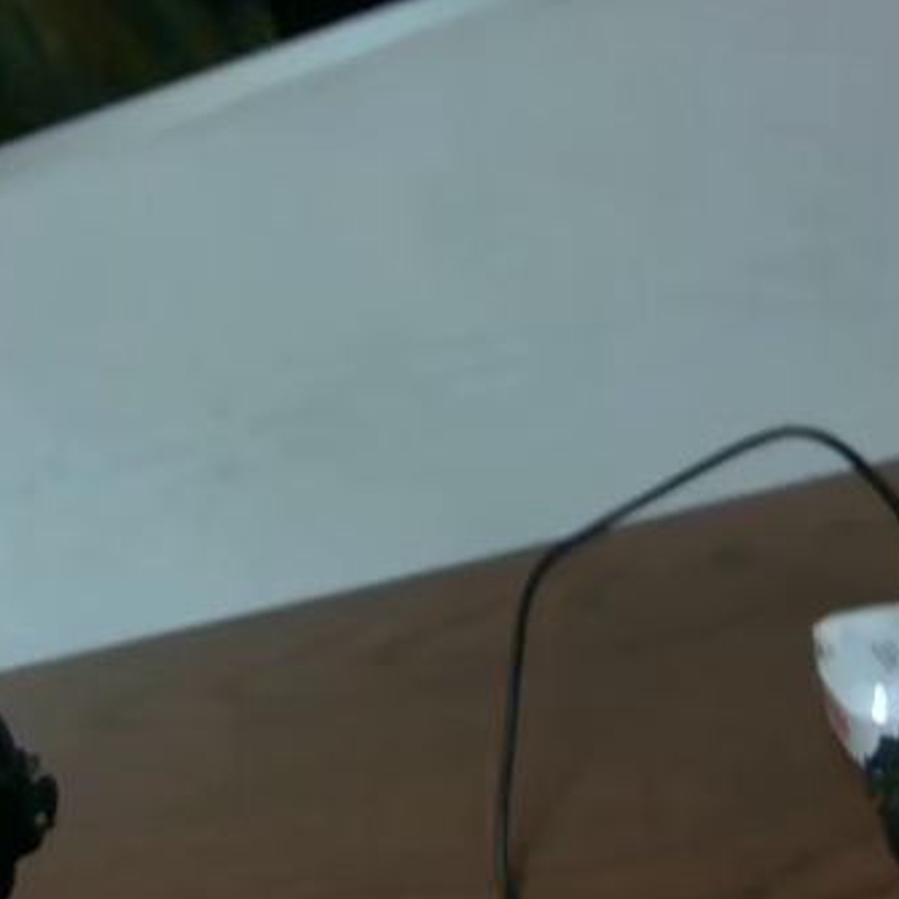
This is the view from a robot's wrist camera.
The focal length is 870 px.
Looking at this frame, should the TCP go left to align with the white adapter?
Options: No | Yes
No
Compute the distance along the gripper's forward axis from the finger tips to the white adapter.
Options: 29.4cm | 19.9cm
19.9cm
